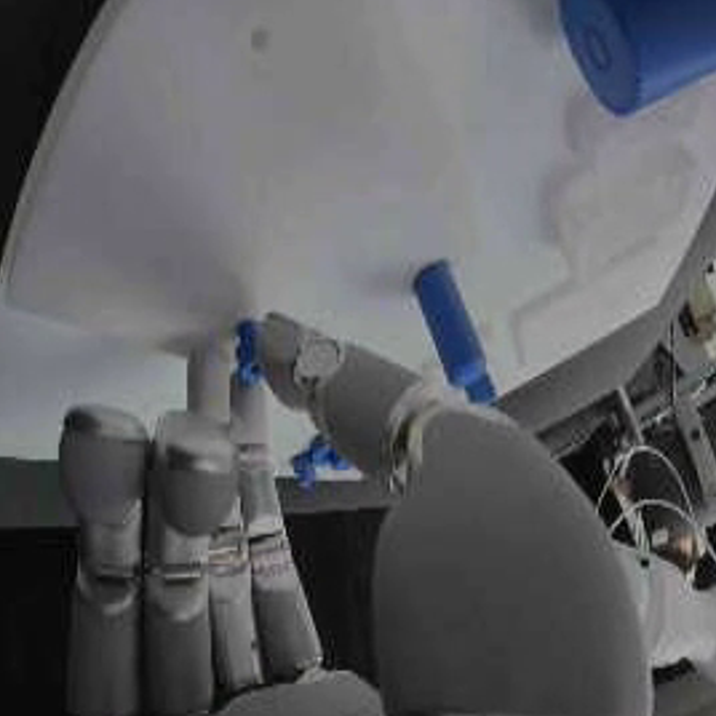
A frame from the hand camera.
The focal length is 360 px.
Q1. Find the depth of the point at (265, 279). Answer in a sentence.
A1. The depth is 118 mm.

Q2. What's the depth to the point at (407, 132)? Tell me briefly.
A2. 96 mm.

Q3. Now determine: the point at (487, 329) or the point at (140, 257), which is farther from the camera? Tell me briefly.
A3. The point at (487, 329), by depth.

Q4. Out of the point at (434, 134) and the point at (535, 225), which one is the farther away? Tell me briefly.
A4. Probably the point at (535, 225).

